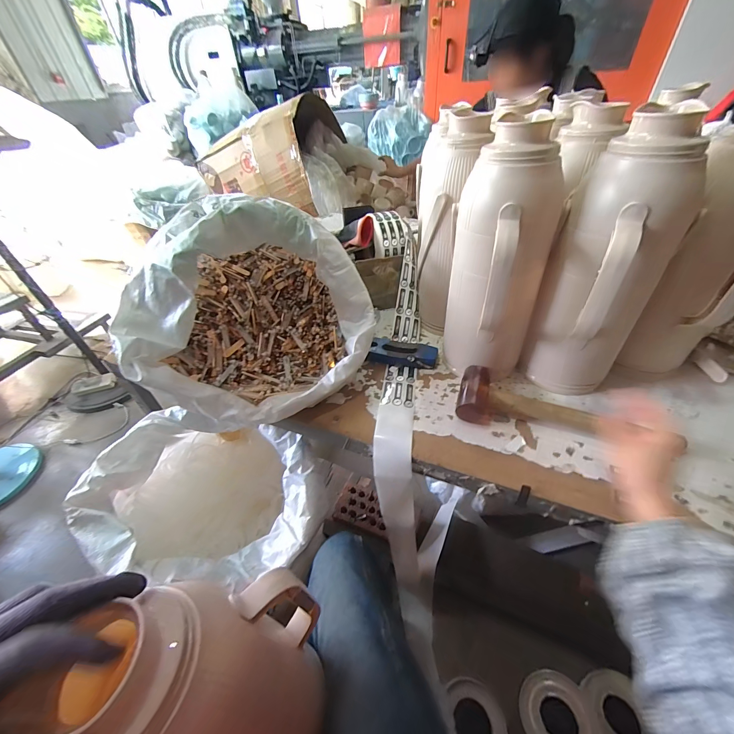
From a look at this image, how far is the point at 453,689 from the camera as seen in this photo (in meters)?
0.680

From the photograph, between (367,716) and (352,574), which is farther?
(352,574)

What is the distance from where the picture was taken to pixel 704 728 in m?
0.223

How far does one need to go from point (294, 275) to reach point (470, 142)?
0.379 metres

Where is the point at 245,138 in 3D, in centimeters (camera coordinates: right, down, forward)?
(-57.2, -107.8, 148.6)

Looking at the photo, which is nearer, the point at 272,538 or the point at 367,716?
the point at 367,716

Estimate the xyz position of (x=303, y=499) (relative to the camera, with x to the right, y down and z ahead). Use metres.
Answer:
(-0.113, 0.234, 0.557)

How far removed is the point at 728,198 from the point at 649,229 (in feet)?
0.400

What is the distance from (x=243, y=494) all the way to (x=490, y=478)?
0.507m

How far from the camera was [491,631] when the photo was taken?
75.8cm

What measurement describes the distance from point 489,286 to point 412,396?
22.0 centimetres

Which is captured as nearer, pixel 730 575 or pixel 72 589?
pixel 72 589

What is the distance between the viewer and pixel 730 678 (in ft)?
0.723

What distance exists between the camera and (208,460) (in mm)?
667

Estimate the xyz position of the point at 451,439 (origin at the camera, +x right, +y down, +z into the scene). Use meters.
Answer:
(0.125, 0.108, 0.467)

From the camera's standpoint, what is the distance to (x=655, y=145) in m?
0.345

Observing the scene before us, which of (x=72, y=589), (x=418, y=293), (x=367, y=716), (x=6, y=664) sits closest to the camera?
(x=6, y=664)

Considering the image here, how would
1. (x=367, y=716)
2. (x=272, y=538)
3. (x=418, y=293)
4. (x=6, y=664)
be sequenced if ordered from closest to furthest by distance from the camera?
(x=6, y=664)
(x=367, y=716)
(x=272, y=538)
(x=418, y=293)

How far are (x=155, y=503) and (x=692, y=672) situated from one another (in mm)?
758

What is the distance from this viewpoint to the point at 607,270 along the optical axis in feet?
1.157

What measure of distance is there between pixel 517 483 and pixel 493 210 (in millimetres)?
357

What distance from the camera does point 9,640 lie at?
16.9cm

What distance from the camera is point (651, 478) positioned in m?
0.314
